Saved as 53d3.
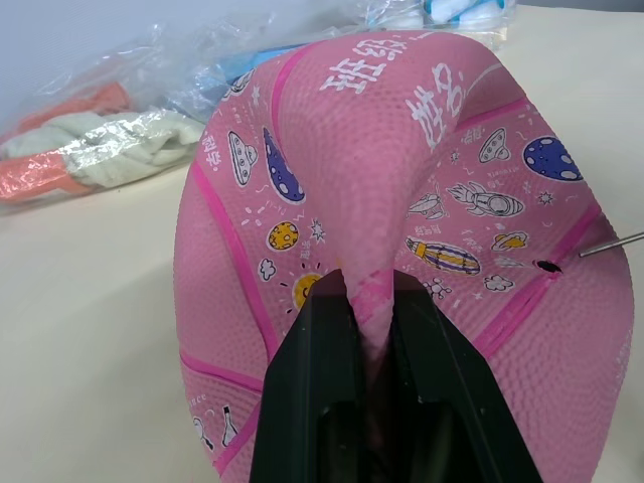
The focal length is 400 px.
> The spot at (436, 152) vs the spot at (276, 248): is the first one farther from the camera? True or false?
false
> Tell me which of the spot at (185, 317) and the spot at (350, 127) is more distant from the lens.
Depth comparison of the spot at (185, 317) and the spot at (350, 127): the farther is the spot at (185, 317).
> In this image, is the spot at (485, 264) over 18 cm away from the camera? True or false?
false
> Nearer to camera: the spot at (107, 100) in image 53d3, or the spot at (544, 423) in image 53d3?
Looking at the spot at (107, 100) in image 53d3 and the spot at (544, 423) in image 53d3, the camera sits closer to the spot at (544, 423) in image 53d3.
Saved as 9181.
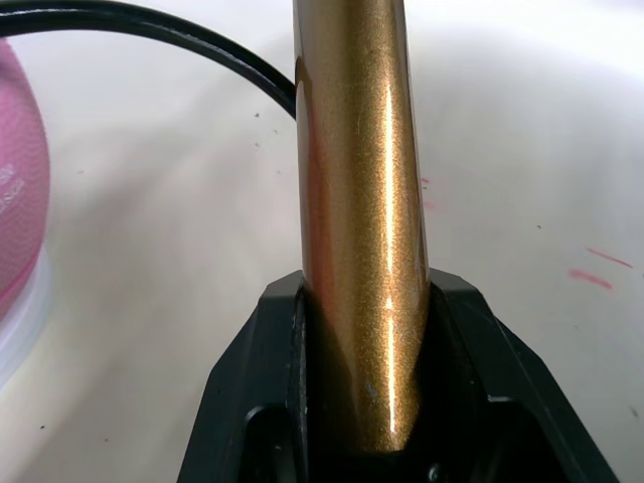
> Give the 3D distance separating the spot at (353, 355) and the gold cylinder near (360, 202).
The straight-line distance between the spot at (353, 355) and the gold cylinder near (360, 202) is 2.7 cm.
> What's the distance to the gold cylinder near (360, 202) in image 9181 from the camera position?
The camera depth at the gold cylinder near (360, 202) in image 9181 is 7.4 cm.
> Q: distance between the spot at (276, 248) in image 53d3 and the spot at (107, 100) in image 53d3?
In the real scene, the spot at (276, 248) in image 53d3 and the spot at (107, 100) in image 53d3 are separated by 45.1 cm, point to point.
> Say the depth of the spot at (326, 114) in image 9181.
In camera coordinates, the spot at (326, 114) in image 9181 has a depth of 7.9 cm.
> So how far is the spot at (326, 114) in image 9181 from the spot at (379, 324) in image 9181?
Between the spot at (326, 114) in image 9181 and the spot at (379, 324) in image 9181, the distance is 4.2 cm.
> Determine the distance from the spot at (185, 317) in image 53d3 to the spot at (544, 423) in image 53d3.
Measured point to point, the spot at (185, 317) in image 53d3 and the spot at (544, 423) in image 53d3 are 10.9 cm apart.
